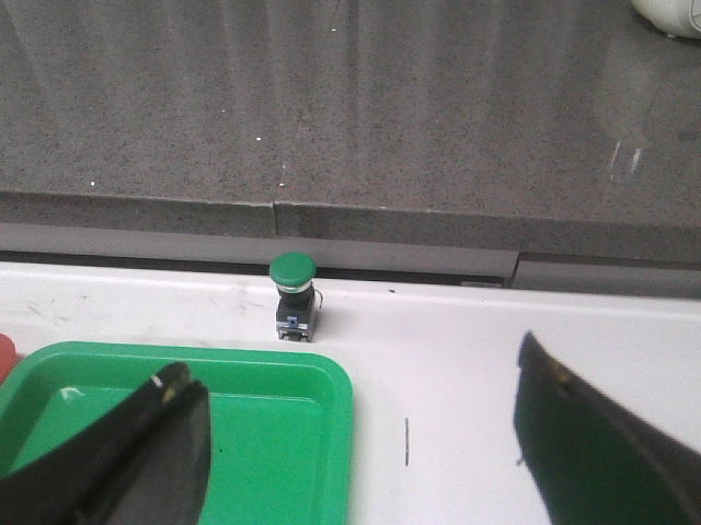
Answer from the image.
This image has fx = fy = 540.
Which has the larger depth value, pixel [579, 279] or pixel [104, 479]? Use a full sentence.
Seen from the camera, of pixel [579, 279] and pixel [104, 479] the further one is pixel [579, 279].

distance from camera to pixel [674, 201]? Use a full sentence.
The distance from the camera to pixel [674, 201] is 47.3 cm.

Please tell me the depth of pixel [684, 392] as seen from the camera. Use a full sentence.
The camera's distance to pixel [684, 392] comes out to 43.4 cm.

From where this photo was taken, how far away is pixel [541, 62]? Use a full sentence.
Pixel [541, 62] appears at a camera distance of 69.9 cm.

